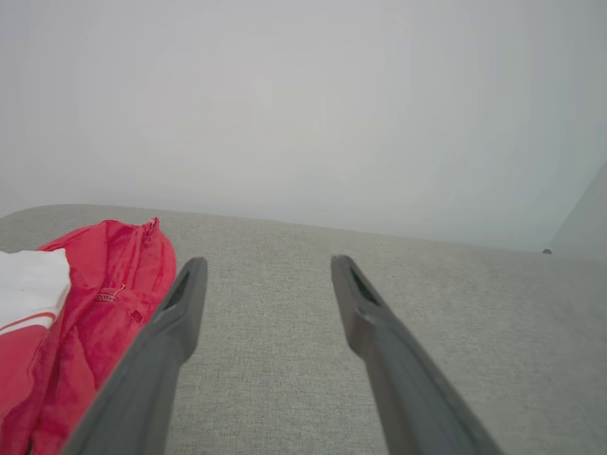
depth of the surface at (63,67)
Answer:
Approx. 43.2 cm
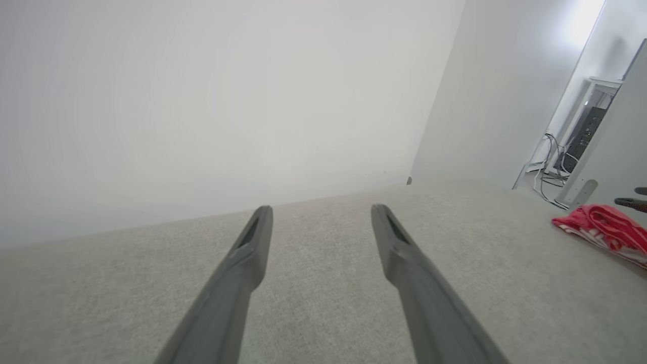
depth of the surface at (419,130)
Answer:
Approx. 63.9 cm
